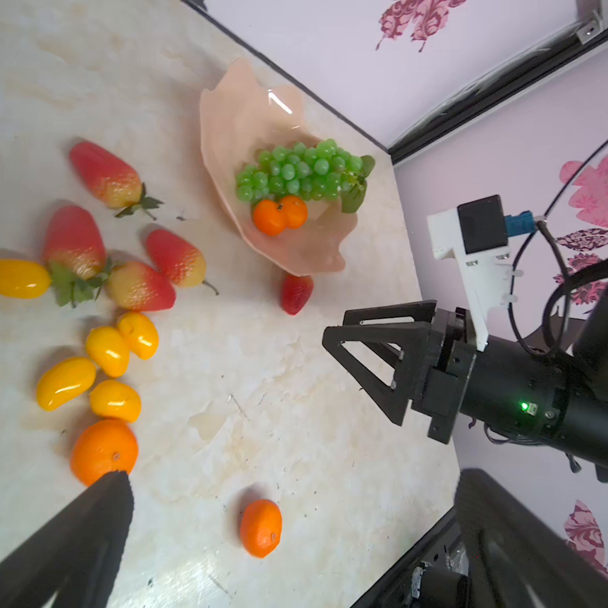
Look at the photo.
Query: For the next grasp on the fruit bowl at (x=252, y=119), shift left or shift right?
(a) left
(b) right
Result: a
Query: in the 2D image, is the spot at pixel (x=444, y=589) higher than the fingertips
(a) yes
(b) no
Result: b
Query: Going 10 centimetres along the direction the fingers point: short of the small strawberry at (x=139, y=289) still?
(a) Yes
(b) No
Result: a
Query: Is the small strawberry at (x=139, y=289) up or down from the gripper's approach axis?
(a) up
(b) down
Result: b
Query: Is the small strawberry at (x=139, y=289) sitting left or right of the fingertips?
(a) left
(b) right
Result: a
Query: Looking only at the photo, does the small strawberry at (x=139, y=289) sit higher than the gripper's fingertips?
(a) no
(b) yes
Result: b
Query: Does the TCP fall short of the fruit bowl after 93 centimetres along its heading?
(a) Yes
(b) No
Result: b
